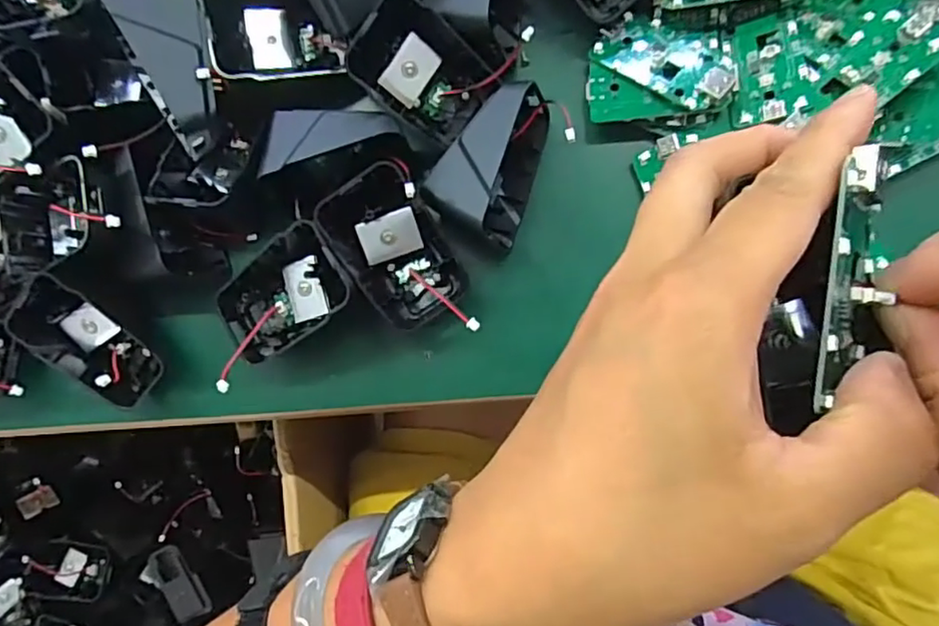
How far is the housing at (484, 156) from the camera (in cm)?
28.3
